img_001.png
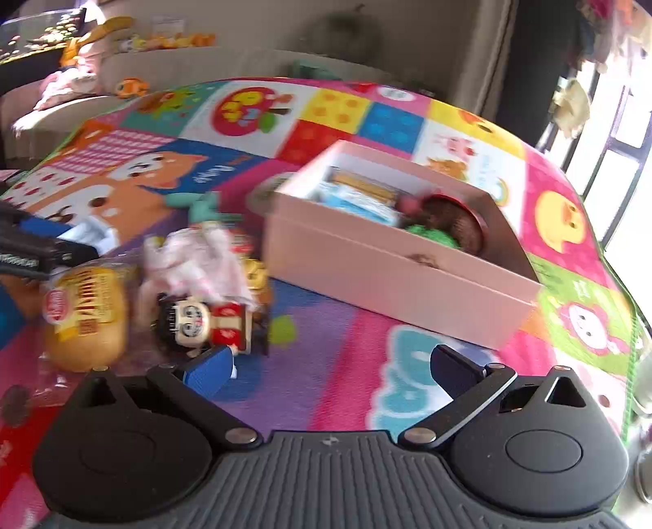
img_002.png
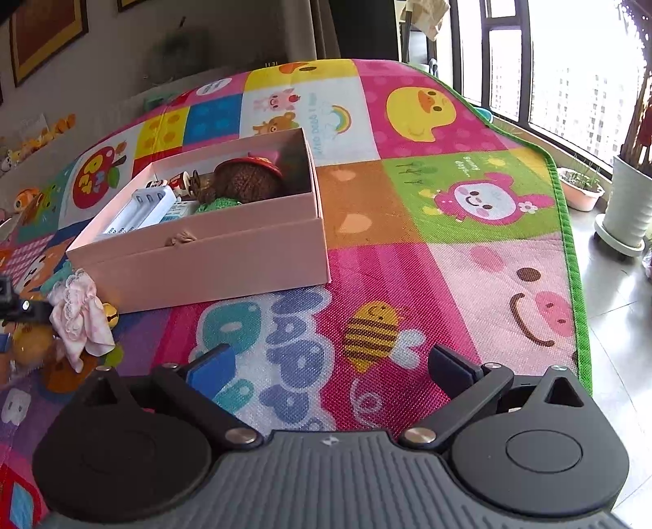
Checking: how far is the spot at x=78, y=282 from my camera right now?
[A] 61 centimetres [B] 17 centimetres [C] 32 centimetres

[B] 17 centimetres

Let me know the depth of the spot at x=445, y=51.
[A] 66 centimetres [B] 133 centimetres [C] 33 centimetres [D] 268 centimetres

[D] 268 centimetres

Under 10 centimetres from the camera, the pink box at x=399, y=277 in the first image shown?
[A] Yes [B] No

[B] No

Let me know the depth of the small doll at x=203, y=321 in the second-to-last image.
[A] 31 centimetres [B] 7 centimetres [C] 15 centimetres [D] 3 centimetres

[C] 15 centimetres

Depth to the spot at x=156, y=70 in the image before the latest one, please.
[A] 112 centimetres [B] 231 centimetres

[A] 112 centimetres

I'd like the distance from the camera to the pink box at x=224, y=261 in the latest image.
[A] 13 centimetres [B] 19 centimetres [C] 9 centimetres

[B] 19 centimetres

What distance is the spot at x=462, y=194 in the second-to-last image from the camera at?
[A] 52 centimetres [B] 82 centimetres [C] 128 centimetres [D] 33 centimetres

[D] 33 centimetres

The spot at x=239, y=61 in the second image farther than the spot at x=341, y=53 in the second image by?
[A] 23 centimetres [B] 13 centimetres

[A] 23 centimetres

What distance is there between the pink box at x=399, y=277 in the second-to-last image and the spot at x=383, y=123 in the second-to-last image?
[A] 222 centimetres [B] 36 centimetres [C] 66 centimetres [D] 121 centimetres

[B] 36 centimetres

